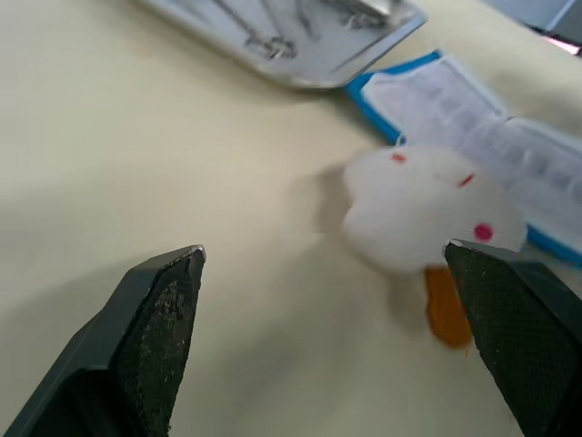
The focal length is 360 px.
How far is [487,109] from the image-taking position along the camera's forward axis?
285 millimetres

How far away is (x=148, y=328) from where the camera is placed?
0.065 metres

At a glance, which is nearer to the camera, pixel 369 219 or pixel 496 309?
pixel 496 309

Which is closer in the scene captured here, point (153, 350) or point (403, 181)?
point (153, 350)

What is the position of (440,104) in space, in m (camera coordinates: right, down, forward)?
(0.110, -0.084, 0.265)

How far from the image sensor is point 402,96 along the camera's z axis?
250 mm

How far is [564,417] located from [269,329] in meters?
0.078

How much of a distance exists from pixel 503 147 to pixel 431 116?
0.059m

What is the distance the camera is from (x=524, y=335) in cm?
6.8

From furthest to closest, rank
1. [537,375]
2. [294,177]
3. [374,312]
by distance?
1. [294,177]
2. [374,312]
3. [537,375]

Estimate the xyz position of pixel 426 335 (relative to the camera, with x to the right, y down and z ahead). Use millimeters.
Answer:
(51, 45, 136)

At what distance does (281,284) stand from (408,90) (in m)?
0.194

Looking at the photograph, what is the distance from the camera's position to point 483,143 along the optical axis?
251mm

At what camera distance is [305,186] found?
171 mm

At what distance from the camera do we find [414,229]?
0.445 feet

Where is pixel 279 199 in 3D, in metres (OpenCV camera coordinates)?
(-0.006, -0.008, 0.161)

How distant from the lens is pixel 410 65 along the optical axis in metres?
0.279

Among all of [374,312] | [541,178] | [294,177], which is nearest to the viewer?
[374,312]

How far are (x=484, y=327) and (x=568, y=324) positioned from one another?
2.5cm

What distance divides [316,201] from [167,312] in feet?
0.339

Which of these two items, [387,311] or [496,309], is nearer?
[496,309]

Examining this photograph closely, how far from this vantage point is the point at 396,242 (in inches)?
5.27
